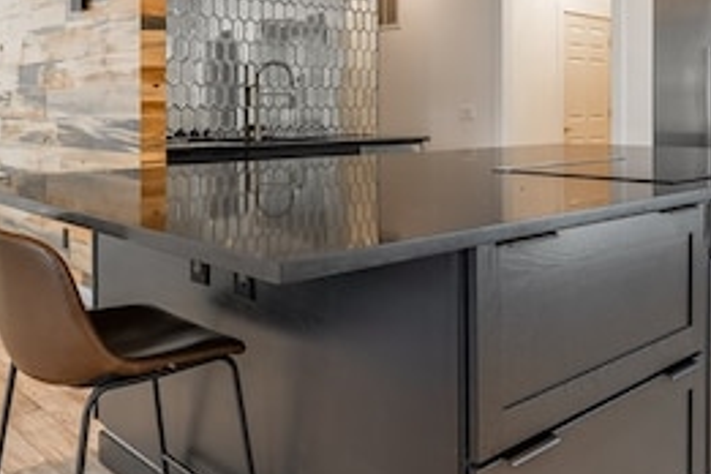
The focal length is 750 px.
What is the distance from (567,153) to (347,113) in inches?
119

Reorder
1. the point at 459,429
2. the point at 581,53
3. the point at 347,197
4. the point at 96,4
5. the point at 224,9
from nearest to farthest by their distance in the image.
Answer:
the point at 459,429
the point at 347,197
the point at 96,4
the point at 224,9
the point at 581,53

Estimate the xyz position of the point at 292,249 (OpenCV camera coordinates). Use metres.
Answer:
(-0.09, 0.01, 1.07)

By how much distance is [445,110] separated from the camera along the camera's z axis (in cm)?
682

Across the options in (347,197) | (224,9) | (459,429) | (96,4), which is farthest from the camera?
(224,9)

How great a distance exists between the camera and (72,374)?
150 cm

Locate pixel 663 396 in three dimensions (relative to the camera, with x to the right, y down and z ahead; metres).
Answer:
(0.74, 0.37, 1.86)

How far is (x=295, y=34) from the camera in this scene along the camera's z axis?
211 inches

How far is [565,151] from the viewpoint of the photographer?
3173mm

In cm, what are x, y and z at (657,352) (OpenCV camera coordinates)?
(72, 26, 183)

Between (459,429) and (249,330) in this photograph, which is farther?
(249,330)

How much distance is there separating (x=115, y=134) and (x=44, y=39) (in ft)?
3.88

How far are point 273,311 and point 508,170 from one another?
971 millimetres

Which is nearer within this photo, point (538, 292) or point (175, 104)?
point (538, 292)

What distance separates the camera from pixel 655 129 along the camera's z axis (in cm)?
530

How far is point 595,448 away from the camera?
65.7 inches

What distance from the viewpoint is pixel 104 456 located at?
2.49 m

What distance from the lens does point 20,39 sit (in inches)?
196

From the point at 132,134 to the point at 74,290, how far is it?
8.42ft

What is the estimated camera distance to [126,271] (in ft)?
7.54

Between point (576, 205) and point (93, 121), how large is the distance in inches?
130

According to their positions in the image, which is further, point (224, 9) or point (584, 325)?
point (224, 9)

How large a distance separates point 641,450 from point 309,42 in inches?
166
